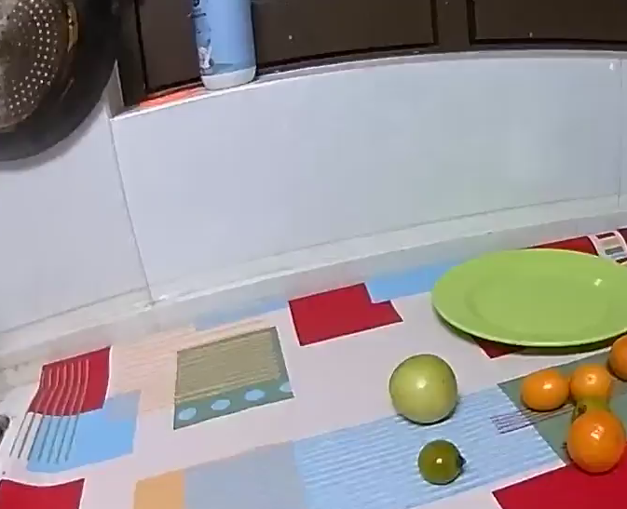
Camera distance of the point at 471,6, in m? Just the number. 0.643
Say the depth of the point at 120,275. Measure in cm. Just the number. 61.3
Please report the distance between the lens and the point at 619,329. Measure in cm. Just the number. 44.1
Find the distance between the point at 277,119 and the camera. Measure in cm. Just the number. 58.9
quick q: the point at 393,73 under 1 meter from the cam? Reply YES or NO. YES
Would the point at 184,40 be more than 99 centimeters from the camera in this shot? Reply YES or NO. NO
